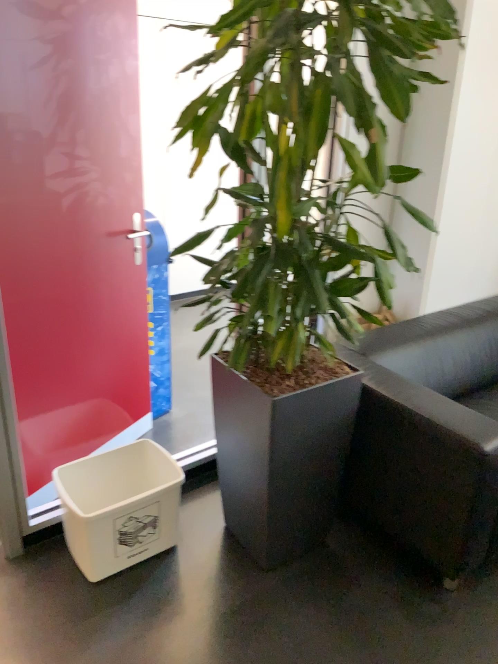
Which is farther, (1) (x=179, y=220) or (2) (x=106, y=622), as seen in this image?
(1) (x=179, y=220)

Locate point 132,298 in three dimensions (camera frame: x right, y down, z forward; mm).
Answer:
(-550, -126, 2633)

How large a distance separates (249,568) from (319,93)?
1613 millimetres

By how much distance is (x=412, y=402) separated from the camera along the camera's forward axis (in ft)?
6.34

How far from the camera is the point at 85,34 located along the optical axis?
2.02 metres

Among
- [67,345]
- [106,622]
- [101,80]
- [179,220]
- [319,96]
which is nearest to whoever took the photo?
[319,96]

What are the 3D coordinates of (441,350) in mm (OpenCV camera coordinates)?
(869, 115, 2496)

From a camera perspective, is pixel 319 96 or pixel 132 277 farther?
pixel 132 277

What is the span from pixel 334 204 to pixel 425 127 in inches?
39.6

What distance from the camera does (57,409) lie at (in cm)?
229

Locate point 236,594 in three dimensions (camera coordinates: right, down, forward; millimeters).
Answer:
(-41, 928, 1910)

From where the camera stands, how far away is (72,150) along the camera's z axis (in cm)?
207

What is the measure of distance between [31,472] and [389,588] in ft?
4.60

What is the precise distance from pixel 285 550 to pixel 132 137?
1.77m

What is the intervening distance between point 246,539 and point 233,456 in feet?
1.06

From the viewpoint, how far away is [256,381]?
1808 millimetres

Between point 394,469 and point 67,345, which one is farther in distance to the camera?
point 67,345

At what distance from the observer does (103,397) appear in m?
2.56

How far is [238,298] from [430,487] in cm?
91

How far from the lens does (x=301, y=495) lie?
199cm

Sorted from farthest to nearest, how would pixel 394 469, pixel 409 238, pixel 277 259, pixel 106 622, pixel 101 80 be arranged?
pixel 409 238 → pixel 101 80 → pixel 394 469 → pixel 106 622 → pixel 277 259

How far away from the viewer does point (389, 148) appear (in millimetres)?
2566

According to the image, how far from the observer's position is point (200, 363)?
3.51 metres
